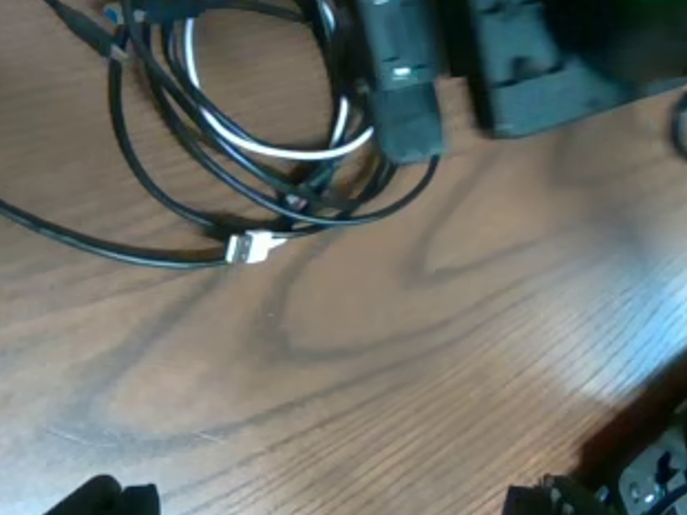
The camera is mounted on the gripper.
The spot at pixel <604, 217> from the spot at pixel <526, 407>, distance?
1: 0.355 metres
2: 0.546 metres
3: 0.231 metres
4: 0.151 metres
4
How far is the spot at pixel <555, 319> located from the spot at pixel <113, 80>?
1: 0.294 metres
2: 0.994 metres
3: 0.662 metres
4: 0.441 metres
1
If I drew a straight line from the spot at pixel <1, 58> to the spot at pixel <544, 98>, how long would it be?
1: 0.127 metres
2: 0.226 metres
3: 0.040 metres
4: 0.071 metres
2
